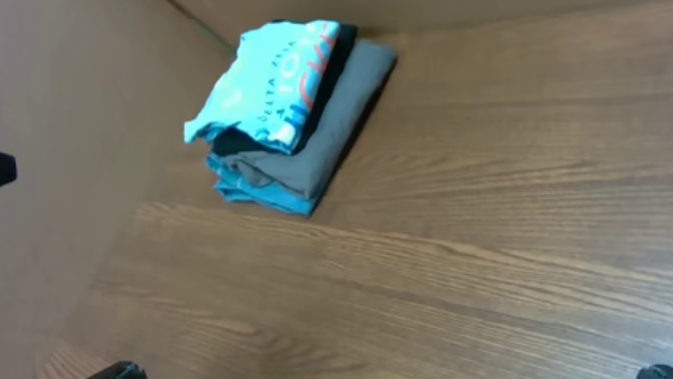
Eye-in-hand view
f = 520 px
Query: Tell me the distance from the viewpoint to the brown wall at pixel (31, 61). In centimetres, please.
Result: About 92.6 centimetres
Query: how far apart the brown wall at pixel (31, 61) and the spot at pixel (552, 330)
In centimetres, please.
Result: About 91.8 centimetres
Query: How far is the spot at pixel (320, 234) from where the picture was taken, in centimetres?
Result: About 74.1 centimetres
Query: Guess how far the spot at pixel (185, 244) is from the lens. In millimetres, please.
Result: About 911 millimetres
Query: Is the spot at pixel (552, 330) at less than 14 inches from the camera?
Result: Nope
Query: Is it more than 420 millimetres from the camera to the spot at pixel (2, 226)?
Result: Yep
